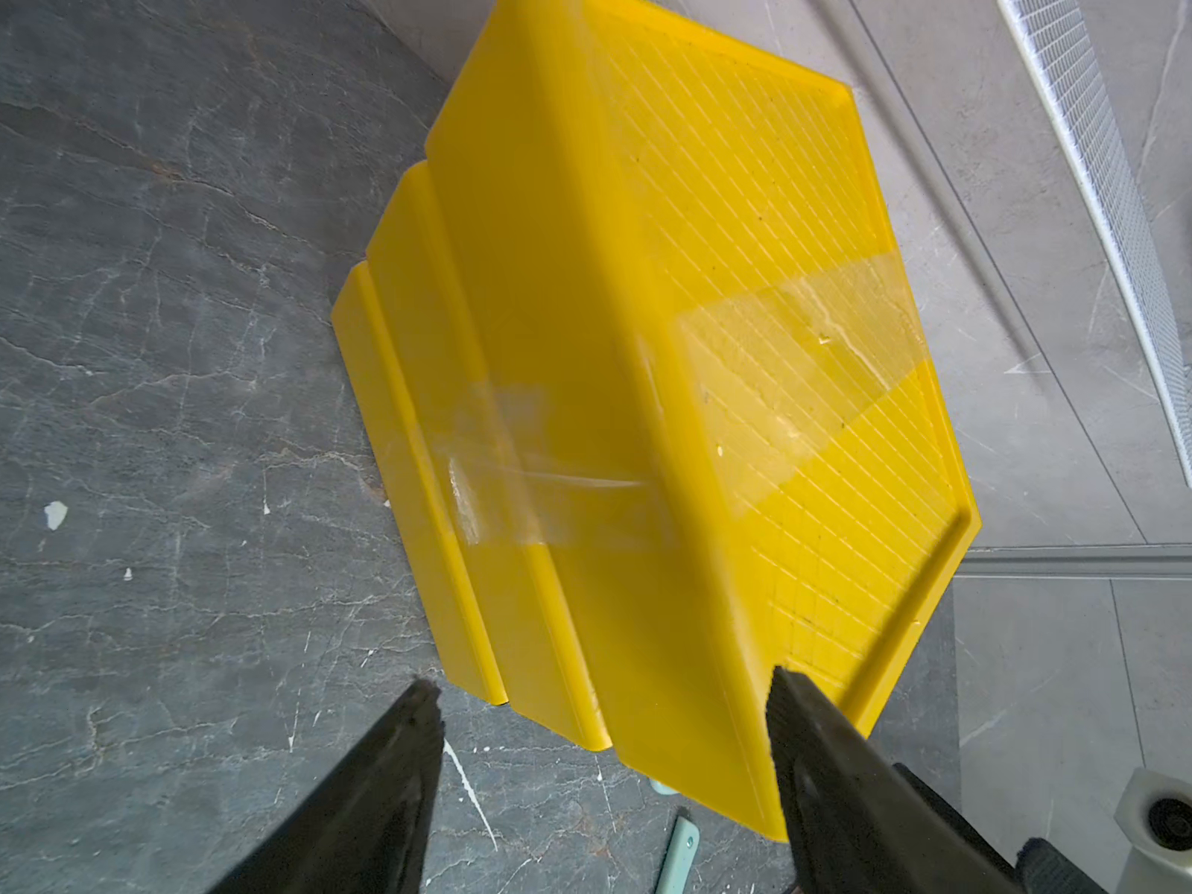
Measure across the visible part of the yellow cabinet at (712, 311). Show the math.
Actual size: about 29.6 cm
Opposite edges: (502, 704), (836, 81)
Size in pixels = sqrt((836 - 502)^2 + (704 - 81)^2) = 707 px
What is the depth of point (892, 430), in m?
0.198
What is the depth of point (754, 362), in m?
0.145
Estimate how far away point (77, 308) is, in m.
0.218
